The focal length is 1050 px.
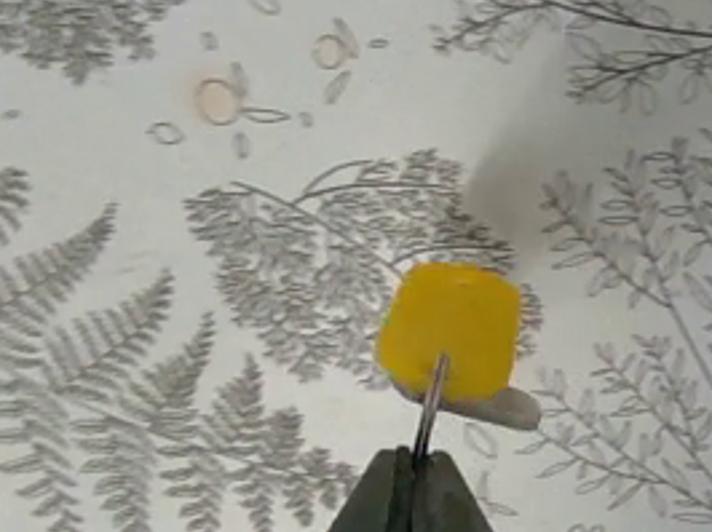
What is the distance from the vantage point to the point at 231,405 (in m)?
0.235

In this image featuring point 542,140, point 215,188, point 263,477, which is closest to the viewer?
point 542,140

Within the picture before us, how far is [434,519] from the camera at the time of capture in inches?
4.33

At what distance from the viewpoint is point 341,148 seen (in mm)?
207

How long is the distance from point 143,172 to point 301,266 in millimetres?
38

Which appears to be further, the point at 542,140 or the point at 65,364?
the point at 65,364

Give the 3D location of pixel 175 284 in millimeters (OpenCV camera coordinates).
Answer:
(-39, 4, 229)

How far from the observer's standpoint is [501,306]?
0.560 feet

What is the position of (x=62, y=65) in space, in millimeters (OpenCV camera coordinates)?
(-59, -40, 219)

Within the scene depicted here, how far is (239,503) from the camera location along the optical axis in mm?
244

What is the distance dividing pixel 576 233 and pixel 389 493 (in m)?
0.093

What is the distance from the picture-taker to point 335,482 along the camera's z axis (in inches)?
9.20

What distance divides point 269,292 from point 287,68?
4.7 cm

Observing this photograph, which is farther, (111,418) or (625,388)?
(111,418)

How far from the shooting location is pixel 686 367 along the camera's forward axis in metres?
0.200

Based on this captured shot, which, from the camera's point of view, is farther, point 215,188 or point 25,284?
point 25,284

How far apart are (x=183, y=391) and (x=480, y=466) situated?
69mm

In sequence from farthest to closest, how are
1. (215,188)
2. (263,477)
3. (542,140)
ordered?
(263,477) > (215,188) > (542,140)

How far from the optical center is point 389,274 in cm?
21.3

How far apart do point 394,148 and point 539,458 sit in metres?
0.071

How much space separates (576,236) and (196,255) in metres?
0.080

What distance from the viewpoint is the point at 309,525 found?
0.786 feet

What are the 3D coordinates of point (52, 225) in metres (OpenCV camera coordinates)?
(-0.066, -0.008, 0.233)
